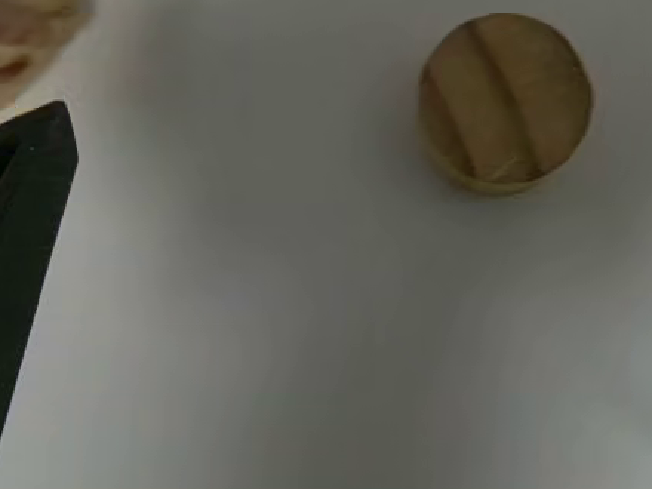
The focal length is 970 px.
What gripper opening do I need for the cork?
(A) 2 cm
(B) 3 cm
B
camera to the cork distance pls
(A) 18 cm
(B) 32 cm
A
